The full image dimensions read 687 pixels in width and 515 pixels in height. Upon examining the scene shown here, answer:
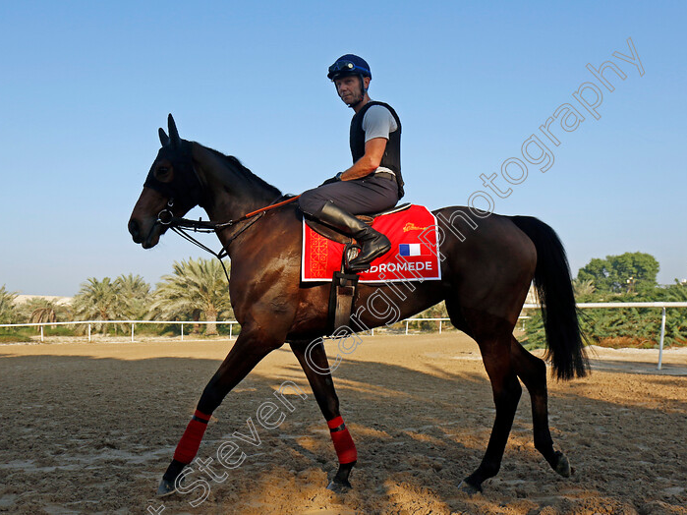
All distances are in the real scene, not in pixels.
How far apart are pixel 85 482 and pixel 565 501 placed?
11.0 ft

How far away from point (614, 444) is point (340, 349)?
13.8 m

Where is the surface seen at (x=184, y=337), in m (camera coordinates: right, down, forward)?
(-8.24, 4.14, 26.23)

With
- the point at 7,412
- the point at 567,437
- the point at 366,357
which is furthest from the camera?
the point at 366,357

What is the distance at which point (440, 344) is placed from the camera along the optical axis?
21818 mm

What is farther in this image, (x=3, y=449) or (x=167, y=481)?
(x=3, y=449)

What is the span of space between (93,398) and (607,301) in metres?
17.8

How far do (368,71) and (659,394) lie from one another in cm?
711

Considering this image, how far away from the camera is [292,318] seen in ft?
12.4

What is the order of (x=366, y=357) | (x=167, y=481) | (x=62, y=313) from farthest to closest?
(x=62, y=313) → (x=366, y=357) → (x=167, y=481)

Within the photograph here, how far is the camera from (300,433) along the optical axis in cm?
549

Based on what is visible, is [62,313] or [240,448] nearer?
[240,448]

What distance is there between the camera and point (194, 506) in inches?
129

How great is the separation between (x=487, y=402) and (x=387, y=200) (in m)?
4.83

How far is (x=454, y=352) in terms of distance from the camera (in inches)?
691

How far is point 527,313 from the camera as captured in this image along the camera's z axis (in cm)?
2810

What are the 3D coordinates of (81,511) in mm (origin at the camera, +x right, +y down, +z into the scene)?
(-1634, 1581, 3127)

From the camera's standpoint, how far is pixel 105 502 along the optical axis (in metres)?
3.26

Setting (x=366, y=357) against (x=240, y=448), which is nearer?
(x=240, y=448)

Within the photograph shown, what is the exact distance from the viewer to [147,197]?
13.7 ft

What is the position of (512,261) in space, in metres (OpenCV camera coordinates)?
(1.34, 0.03, 4.15)

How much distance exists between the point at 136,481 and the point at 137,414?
300cm

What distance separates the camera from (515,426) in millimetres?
5927
